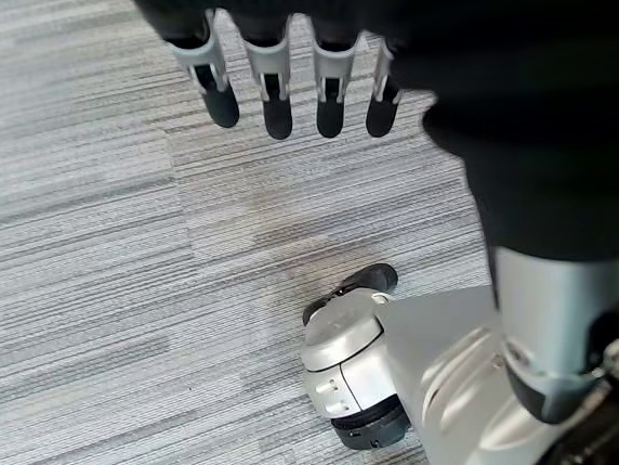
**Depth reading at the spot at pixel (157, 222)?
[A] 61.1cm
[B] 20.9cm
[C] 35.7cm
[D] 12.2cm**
A

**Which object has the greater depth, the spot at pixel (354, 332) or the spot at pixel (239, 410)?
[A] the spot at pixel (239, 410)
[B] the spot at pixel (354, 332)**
A

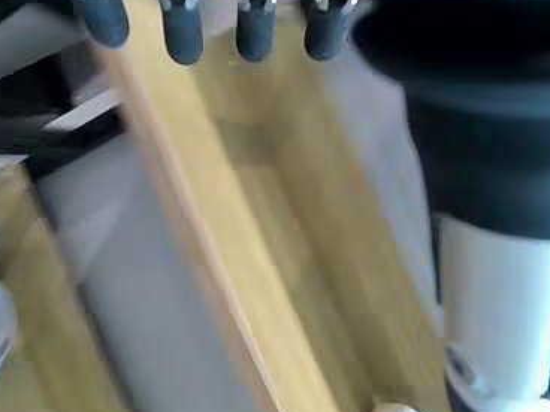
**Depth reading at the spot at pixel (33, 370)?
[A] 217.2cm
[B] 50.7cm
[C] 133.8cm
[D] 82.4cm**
B

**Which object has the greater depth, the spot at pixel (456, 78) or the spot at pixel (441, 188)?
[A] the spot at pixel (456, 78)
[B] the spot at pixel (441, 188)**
B

